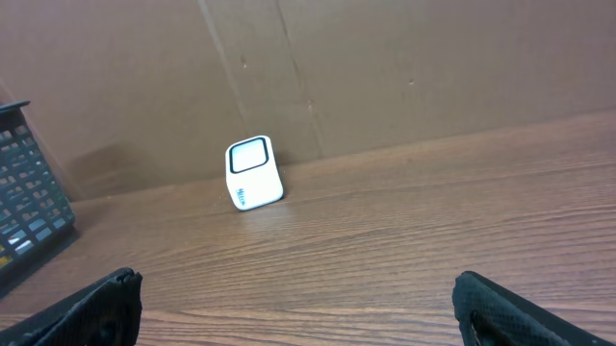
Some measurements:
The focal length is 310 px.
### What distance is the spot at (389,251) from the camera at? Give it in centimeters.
Relative to the camera, the spot at (389,251) sits at a depth of 36.1 cm.

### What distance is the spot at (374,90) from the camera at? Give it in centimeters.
Relative to the camera, the spot at (374,90) sits at a depth of 57.1 cm.

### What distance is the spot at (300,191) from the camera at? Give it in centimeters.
Relative to the camera, the spot at (300,191) sits at a depth of 55.3 cm.

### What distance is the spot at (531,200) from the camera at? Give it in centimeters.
Relative to the camera, the spot at (531,200) sits at a depth of 36.6 cm.

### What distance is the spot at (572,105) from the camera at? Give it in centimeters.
Relative to the camera, the spot at (572,105) sits at a depth of 50.7 cm.

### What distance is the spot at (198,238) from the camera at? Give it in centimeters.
Relative to the camera, the spot at (198,238) sits at a depth of 51.0 cm.

